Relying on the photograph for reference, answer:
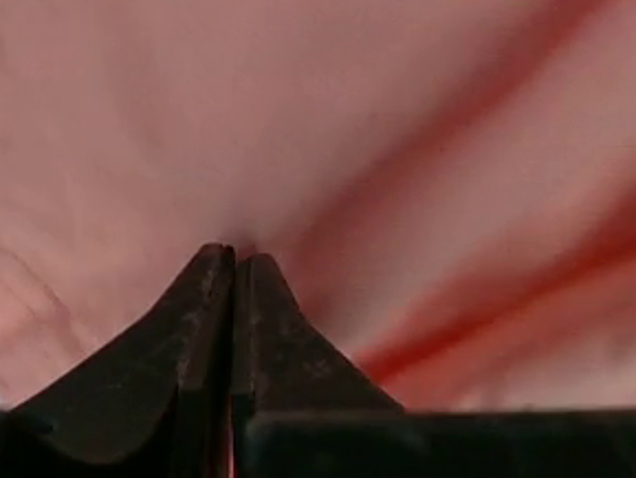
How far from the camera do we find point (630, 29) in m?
0.129

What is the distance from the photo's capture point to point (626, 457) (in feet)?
0.113

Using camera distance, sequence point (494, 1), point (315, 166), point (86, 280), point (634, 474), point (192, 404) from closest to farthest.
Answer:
point (634, 474) → point (192, 404) → point (494, 1) → point (315, 166) → point (86, 280)

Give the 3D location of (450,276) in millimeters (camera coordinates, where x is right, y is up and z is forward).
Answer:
(23, -6, 157)

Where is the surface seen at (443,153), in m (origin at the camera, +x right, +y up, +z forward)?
(0.021, 0.015, 0.145)

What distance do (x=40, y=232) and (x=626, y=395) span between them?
4.54 inches

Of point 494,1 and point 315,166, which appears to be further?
point 315,166

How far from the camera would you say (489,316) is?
16.6 centimetres

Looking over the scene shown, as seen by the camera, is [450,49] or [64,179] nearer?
[450,49]

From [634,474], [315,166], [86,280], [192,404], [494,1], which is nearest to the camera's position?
[634,474]

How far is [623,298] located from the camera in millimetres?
159

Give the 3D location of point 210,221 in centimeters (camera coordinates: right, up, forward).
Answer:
(-2.0, 0.3, 15.8)

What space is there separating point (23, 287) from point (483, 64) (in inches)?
3.95

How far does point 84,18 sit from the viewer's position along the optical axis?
0.452ft

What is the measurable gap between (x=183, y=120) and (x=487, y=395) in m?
0.079

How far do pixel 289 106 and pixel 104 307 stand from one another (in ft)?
0.198

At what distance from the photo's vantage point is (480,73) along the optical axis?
0.136 meters

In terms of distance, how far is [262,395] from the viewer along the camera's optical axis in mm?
83

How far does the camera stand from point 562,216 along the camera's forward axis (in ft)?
0.483

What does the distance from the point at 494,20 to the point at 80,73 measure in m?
0.069

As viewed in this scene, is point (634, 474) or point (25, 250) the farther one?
point (25, 250)

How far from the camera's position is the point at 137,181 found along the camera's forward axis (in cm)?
15.5

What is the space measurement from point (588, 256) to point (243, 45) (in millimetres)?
71
